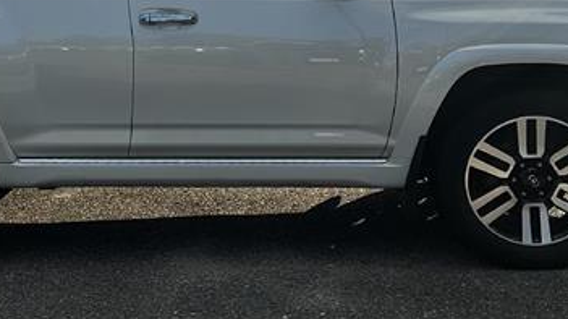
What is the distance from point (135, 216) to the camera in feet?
18.7

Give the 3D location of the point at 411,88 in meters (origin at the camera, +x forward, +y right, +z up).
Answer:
(4.59, 0.56, 0.31)

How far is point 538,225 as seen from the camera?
4779 millimetres

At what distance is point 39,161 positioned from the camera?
15.2 feet

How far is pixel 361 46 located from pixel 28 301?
1826 millimetres

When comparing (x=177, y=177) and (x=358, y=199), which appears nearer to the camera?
(x=177, y=177)

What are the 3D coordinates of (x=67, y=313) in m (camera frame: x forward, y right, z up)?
(4.21, -0.90, -0.64)

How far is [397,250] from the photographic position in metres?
5.11

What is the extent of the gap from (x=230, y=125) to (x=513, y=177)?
130 centimetres

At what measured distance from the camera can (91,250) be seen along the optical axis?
5085 mm

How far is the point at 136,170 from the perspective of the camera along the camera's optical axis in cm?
467

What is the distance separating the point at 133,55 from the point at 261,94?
59 cm

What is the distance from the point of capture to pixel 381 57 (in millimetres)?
4552

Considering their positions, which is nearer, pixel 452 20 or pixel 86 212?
pixel 452 20

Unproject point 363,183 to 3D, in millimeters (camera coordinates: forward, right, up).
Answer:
(4729, 356, -110)

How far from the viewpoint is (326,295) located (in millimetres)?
4457

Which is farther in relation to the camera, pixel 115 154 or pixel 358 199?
pixel 358 199

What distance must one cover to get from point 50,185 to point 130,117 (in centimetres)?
51

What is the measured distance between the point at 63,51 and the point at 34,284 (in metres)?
1.06

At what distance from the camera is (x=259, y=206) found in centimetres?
590

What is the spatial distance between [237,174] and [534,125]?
1.34 m
